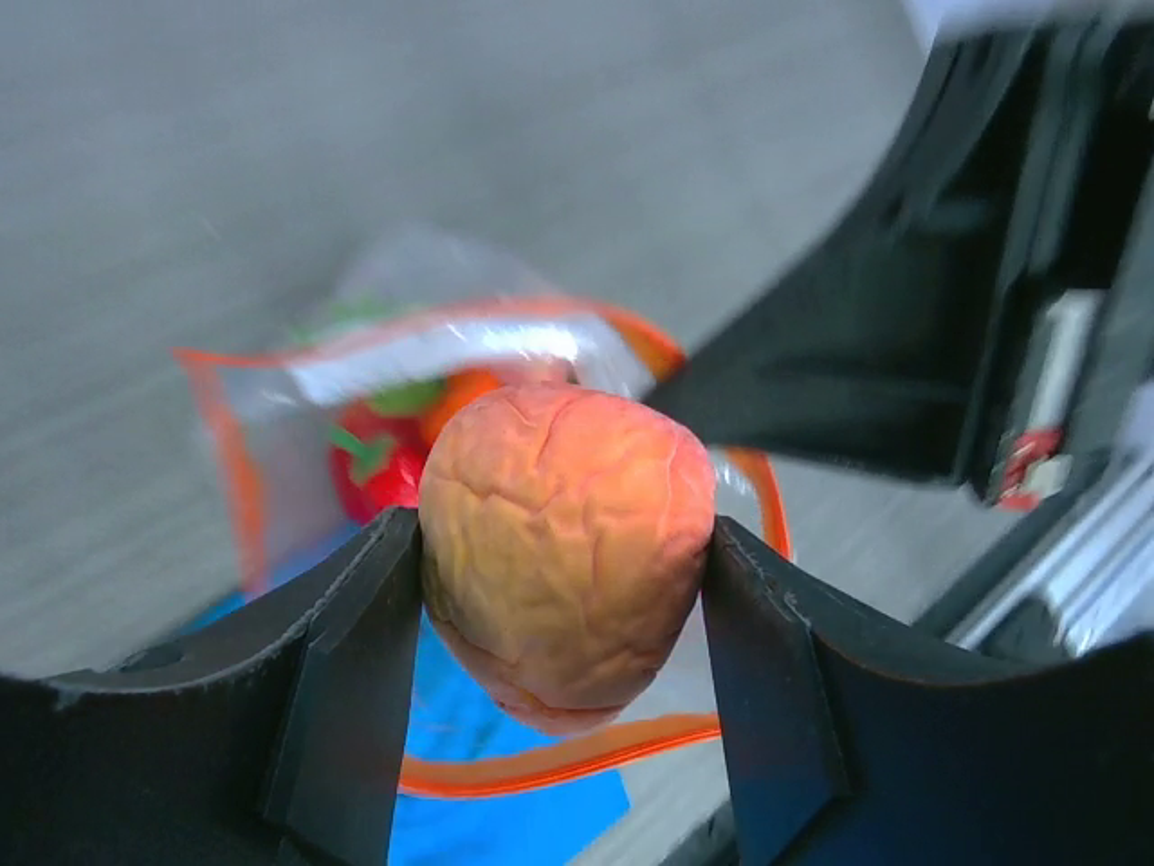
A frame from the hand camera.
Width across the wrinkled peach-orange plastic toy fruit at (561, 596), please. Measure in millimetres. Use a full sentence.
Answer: The real-world width of the wrinkled peach-orange plastic toy fruit at (561, 596) is close to 54 millimetres.
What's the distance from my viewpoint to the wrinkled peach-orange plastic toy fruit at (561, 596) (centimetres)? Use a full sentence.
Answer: The wrinkled peach-orange plastic toy fruit at (561, 596) appears at a camera distance of 11.8 centimetres.
